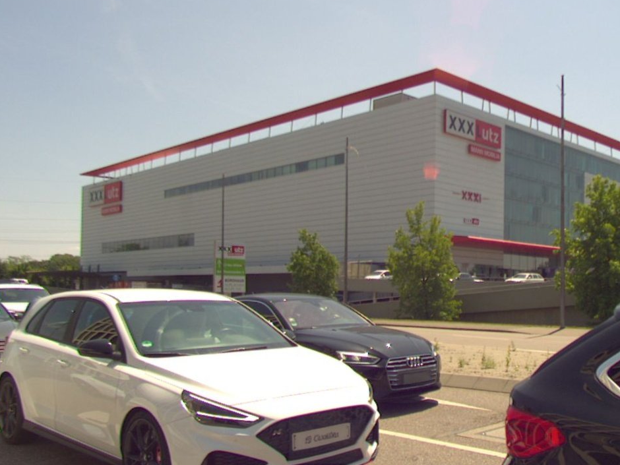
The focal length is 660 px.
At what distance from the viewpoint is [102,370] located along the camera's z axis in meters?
5.08

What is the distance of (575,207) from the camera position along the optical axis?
3263 centimetres

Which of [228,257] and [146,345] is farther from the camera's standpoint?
[228,257]

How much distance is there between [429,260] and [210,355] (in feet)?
122

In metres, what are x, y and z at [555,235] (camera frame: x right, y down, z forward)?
(13.14, 0.11, 33.99)

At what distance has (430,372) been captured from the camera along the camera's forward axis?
7.72 meters

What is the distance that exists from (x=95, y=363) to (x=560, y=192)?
27735 mm

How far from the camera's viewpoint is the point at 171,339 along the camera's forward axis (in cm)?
629

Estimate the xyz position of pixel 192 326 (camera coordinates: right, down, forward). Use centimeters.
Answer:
(-108, 87, 635)

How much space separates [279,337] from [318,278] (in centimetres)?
4544

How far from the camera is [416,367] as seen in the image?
24.7 ft

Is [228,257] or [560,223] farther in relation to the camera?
[228,257]

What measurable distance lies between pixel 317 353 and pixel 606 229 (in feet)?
94.8

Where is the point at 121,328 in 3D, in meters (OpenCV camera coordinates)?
(-1.42, 0.72, 5.23)

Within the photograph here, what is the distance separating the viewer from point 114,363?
5056mm

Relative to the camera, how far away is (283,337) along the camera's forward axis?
6.02m

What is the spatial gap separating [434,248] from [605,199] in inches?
560

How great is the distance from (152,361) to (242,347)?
2.38ft

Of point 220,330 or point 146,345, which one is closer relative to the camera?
point 146,345

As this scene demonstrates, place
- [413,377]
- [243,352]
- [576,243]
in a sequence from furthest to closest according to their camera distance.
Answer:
[576,243] > [413,377] > [243,352]

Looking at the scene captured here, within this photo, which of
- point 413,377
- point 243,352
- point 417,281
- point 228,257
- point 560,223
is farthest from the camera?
point 228,257

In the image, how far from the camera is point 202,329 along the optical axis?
643 cm

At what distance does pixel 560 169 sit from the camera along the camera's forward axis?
29.5 metres
